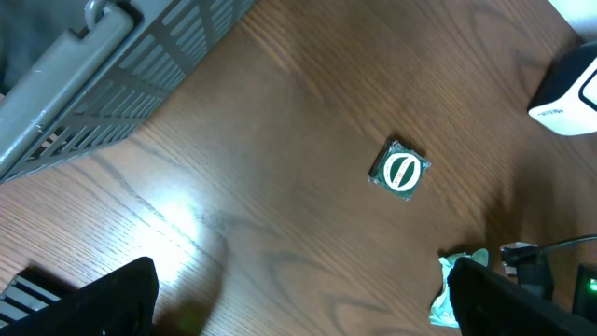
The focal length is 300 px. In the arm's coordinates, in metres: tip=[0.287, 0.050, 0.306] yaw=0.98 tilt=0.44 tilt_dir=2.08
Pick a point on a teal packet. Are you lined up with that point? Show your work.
Teal packet: at (398, 168)
Going straight down, the gripper lands at: (250, 178)
Gap right in the picture ≈ 0.198 m
Gap up in the picture ≈ 0.014 m
Picture right, in the arm's axes = (cos(yaw), sin(yaw)) = (cos(0.98), sin(0.98)) = (0.557, 0.830)
Picture up, in the arm's axes = (-sin(yaw), cos(yaw)) = (-0.830, 0.557)
Move = gap right × picture right + gap up × picture up = 0.198 × (0.557, 0.830) + 0.014 × (-0.830, 0.557) = (0.099, 0.172) m
New position = tip + move = (0.287, 0.050) + (0.099, 0.172) = (0.386, 0.222) m
Distance to move = √(0.099² + 0.172²) = 0.198 m
Lined up (within 0.02 m)? 0.198 ≥ 0.02, so no
